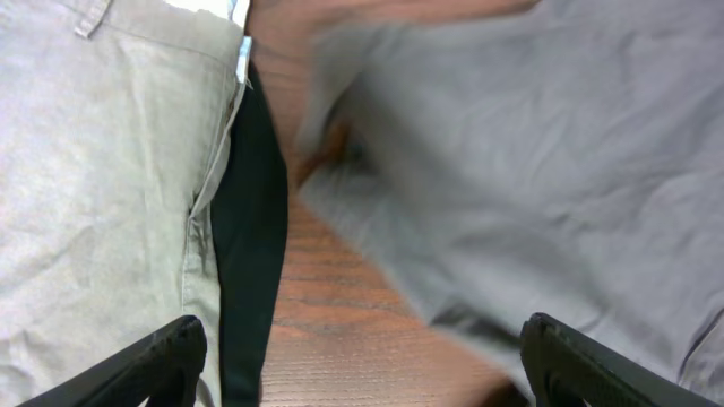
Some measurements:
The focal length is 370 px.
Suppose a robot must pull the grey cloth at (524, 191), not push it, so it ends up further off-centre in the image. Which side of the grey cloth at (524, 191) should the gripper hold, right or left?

right

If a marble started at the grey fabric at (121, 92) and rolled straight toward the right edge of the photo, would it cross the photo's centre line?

yes

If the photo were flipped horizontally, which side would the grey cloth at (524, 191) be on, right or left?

left

